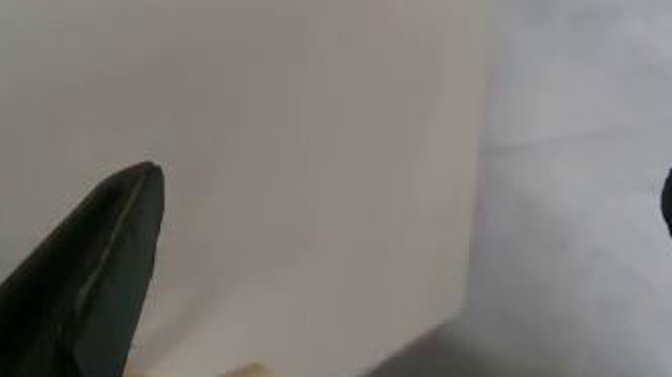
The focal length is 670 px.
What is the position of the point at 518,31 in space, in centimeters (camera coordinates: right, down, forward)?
(19.1, -16.4, 68.5)

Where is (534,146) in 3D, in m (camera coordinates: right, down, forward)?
(0.207, -0.043, 0.681)

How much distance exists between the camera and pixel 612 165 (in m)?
0.656

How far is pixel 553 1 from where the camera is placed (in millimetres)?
671

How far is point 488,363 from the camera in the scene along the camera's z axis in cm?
70.8

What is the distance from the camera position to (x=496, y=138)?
69.8 centimetres

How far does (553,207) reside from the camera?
2.221 feet

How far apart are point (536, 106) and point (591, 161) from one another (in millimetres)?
79

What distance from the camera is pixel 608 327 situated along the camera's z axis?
65.9 cm

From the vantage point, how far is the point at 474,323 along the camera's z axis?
0.712 metres

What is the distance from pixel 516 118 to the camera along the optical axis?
68.7cm

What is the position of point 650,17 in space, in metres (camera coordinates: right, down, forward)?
(0.310, -0.169, 0.638)

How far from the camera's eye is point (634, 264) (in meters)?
0.648
